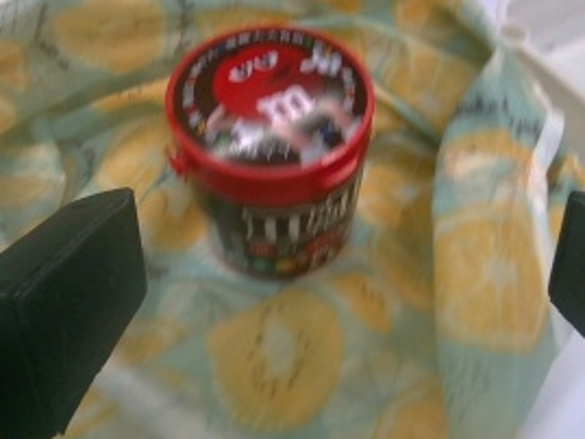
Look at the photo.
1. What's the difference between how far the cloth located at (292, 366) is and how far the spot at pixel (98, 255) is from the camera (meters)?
~0.066 m
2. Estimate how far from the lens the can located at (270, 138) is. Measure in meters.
~0.134 m
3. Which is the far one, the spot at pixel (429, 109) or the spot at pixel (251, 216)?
the spot at pixel (429, 109)
